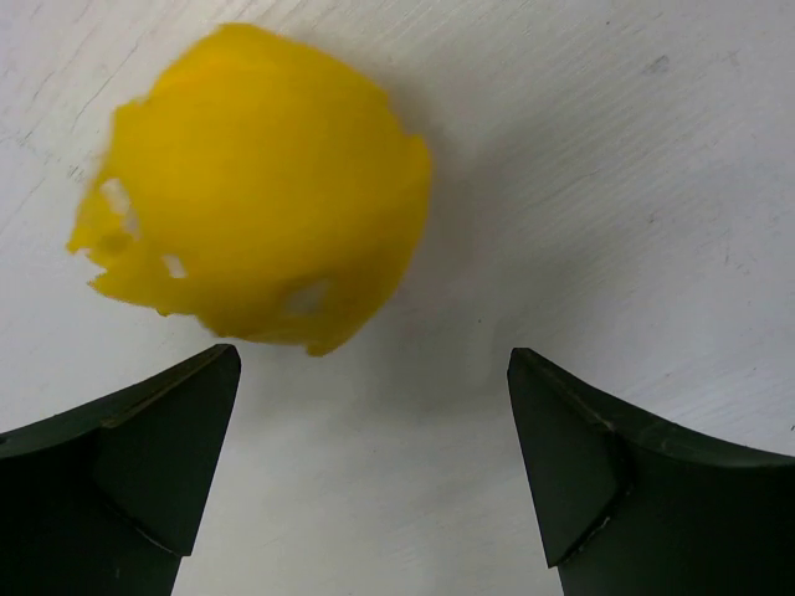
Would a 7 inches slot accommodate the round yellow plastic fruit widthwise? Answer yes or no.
Yes

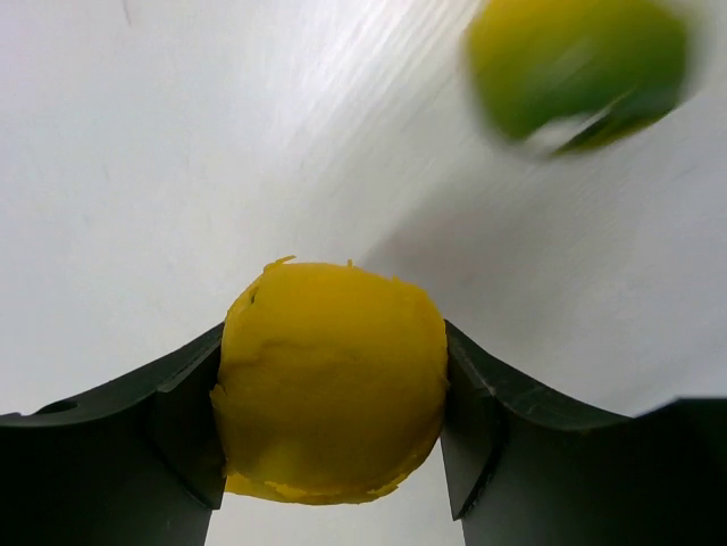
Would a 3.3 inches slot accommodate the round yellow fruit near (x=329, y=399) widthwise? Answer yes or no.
Yes

